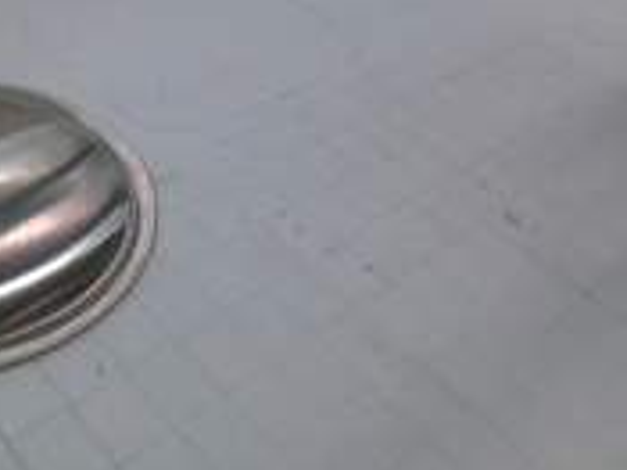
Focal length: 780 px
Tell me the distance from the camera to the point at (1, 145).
0.279 metres
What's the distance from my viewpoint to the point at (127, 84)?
0.337 metres
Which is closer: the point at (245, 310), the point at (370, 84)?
the point at (245, 310)
